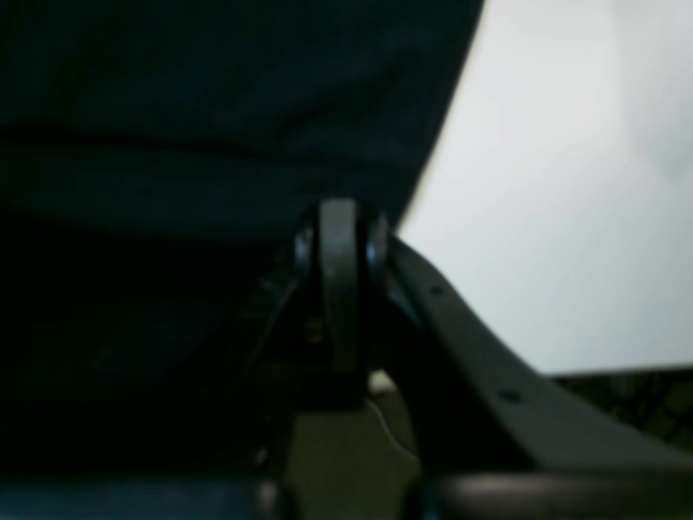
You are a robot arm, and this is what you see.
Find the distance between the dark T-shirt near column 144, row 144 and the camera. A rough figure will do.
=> Approx. 0.15 metres
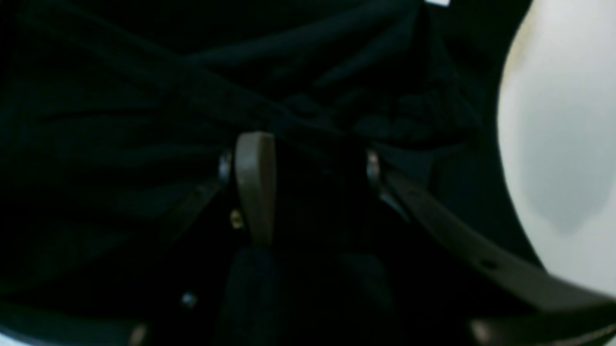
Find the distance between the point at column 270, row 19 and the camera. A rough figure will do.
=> Approx. 0.12 metres
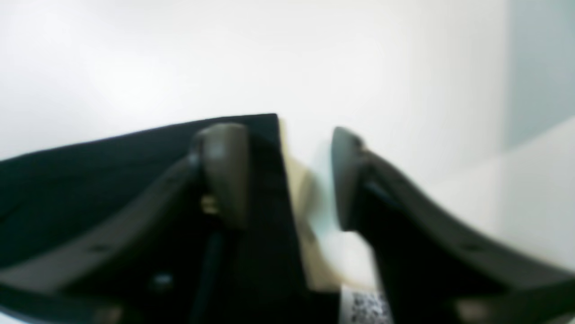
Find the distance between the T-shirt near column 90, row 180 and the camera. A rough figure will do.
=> Approx. 0.10 metres
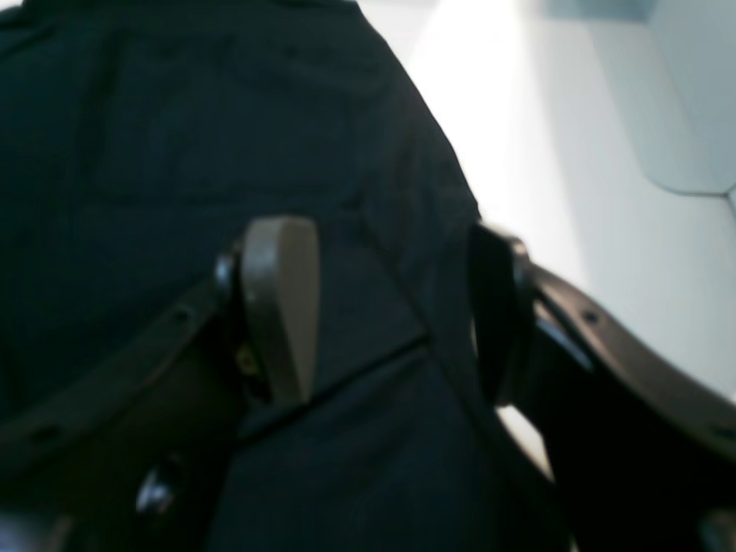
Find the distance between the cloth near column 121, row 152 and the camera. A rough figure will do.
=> Approx. 0.27 metres
